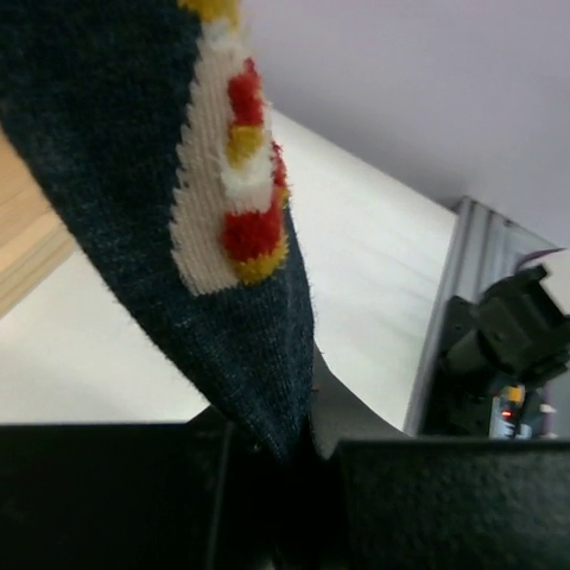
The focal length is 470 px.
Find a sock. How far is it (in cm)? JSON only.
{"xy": [131, 106], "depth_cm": 4.4}
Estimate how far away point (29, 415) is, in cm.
33.2
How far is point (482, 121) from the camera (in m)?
0.60
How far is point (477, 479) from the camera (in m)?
0.03
